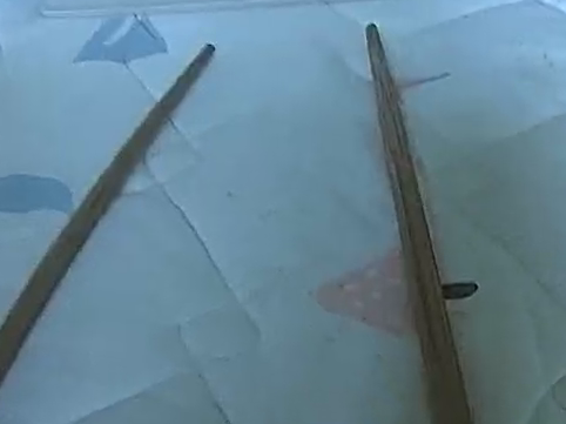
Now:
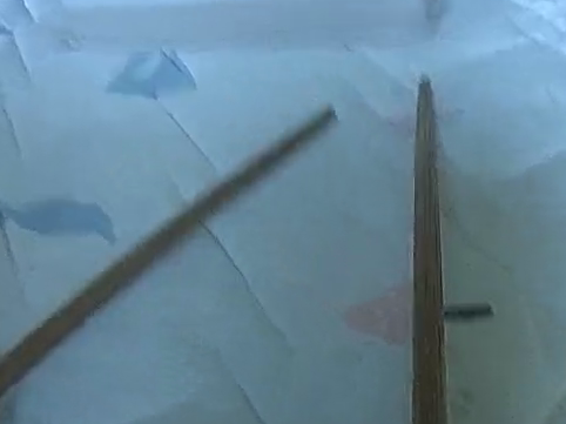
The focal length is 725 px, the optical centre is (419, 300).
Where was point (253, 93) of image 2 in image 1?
[227, 57]
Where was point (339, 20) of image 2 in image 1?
out of view
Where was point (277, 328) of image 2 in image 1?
[242, 308]
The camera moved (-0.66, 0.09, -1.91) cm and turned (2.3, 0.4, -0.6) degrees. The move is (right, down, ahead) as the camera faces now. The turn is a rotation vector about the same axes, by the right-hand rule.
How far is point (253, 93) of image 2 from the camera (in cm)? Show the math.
Same point in image 1: (227, 57)
Lens distortion: too large to triangulate
Depth: about 28.0 cm
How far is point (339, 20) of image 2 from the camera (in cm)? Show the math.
Same point in image 1: out of view, so can't triangulate
Depth: about 29.6 cm
